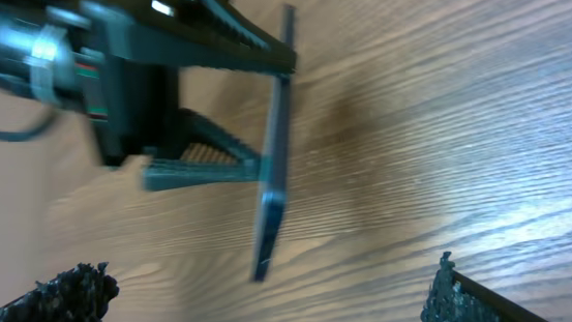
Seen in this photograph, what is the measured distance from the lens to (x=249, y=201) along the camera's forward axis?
0.361 metres

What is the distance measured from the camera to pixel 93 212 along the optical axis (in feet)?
1.923

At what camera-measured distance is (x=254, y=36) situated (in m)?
0.165

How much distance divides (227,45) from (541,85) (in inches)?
8.17

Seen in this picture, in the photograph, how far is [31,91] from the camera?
173 mm

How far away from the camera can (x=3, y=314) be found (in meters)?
0.063

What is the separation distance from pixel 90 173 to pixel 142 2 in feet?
1.936

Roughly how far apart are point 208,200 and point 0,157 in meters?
0.613

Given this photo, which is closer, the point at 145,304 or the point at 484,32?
the point at 484,32

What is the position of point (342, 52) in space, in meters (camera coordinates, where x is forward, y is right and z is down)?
(0.326, 0.054, -0.104)

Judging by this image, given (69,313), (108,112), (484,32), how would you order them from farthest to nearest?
(484,32) → (108,112) → (69,313)

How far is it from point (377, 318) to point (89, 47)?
25.8cm

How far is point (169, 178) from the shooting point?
203 millimetres

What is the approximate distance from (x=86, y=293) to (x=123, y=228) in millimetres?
481

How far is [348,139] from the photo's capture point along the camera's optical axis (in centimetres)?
30.4

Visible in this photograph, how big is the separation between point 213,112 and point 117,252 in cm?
27.8

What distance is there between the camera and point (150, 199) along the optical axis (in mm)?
481

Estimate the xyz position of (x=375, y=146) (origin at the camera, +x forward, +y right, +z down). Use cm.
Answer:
(28.6, 7.5, -1.2)

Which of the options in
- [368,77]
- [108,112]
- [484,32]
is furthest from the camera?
[368,77]

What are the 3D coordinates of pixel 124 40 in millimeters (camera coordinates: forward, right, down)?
(136, -67, -50)

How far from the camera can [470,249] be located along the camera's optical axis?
23.1 centimetres

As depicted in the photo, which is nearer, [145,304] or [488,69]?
[488,69]

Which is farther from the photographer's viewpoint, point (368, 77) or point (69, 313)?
point (368, 77)
